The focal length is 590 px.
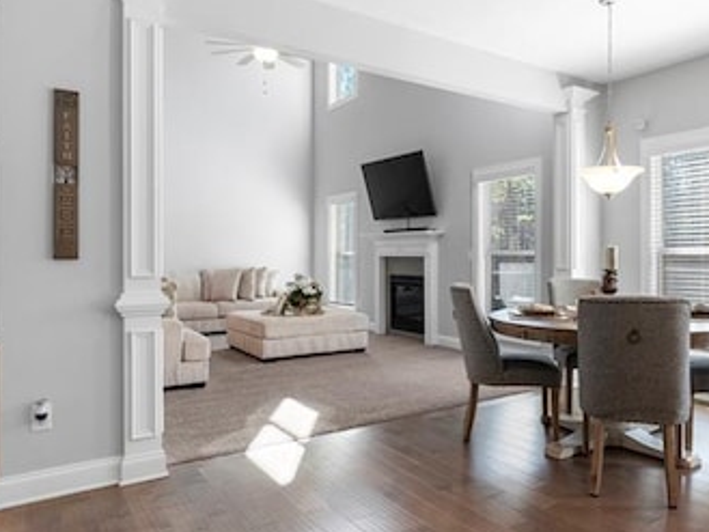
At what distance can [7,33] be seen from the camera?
275 cm

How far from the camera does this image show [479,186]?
660 cm

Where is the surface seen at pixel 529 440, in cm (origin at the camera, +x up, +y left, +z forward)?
(-104, -105, 340)

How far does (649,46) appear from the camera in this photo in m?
4.10

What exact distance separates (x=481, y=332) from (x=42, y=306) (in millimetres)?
2139

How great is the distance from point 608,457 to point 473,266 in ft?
12.4

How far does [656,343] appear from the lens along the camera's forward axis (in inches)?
96.1

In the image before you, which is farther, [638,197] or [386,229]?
[386,229]

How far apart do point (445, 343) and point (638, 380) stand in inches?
180

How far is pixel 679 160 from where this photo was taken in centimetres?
442

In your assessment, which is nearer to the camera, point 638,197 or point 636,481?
point 636,481

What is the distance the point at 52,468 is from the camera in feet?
9.23

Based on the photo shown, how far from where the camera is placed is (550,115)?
5.42 metres

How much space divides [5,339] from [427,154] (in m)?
5.55

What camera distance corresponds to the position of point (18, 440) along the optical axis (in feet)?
9.08

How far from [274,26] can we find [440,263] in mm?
4327

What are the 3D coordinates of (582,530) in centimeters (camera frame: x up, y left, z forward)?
(-106, -92, 225)

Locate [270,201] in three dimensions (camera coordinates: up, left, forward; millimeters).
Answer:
(1022, 1283, 9728)

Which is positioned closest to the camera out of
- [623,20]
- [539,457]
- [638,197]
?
[539,457]

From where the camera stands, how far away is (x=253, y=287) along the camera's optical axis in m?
8.88

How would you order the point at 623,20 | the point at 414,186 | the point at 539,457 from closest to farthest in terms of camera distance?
the point at 539,457 < the point at 623,20 < the point at 414,186

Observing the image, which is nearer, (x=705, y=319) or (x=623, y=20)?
(x=705, y=319)

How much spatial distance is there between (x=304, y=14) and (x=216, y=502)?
2679mm
